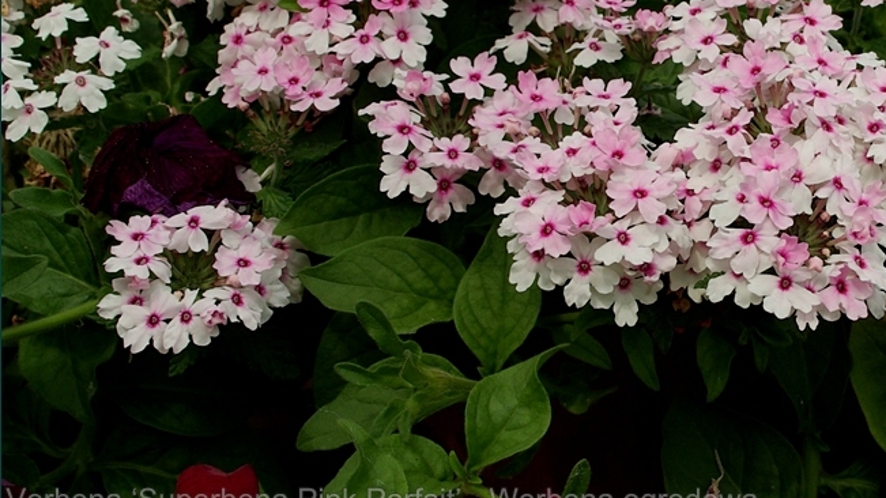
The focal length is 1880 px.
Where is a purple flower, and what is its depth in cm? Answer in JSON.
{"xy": [162, 169], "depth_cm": 53.8}
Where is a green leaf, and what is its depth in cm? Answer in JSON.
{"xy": [391, 280], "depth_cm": 52.0}
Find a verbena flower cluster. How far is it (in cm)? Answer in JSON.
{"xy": [739, 159], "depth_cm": 49.8}
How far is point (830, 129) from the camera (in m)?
0.50
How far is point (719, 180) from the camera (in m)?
0.50
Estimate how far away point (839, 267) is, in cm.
48.5
